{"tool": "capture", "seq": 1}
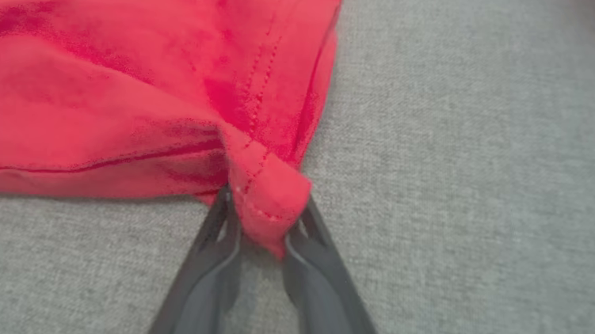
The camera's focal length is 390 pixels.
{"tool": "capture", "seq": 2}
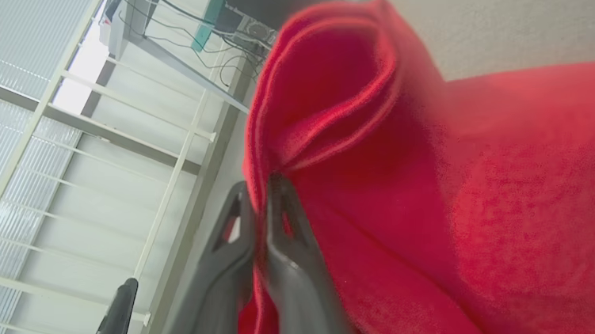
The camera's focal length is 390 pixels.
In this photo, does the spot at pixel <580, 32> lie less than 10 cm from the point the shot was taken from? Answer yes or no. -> no
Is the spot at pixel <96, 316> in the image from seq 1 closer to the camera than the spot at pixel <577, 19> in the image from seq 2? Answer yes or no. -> yes
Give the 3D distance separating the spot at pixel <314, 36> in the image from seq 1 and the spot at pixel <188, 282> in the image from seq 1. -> about 9 cm
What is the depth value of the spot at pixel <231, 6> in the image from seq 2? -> about 141 cm
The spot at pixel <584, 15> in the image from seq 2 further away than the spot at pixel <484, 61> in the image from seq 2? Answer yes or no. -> no
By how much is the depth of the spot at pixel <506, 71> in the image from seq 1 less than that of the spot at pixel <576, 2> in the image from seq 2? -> 10 cm
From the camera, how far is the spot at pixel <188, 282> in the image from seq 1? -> about 7 cm
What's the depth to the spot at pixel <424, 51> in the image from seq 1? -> about 14 cm
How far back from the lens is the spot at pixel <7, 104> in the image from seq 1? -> about 11 cm
